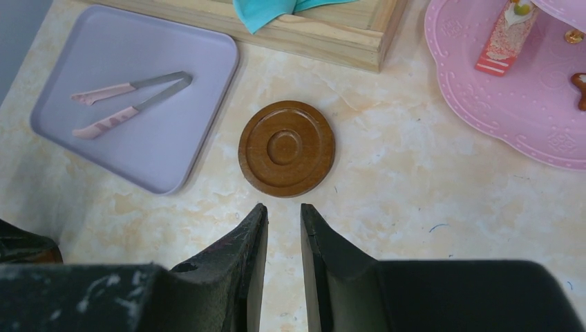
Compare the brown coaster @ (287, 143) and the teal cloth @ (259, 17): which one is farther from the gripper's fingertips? the teal cloth
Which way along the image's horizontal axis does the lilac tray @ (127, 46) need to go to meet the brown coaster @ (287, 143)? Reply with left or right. right
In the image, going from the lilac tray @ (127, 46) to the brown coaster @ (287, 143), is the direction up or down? down
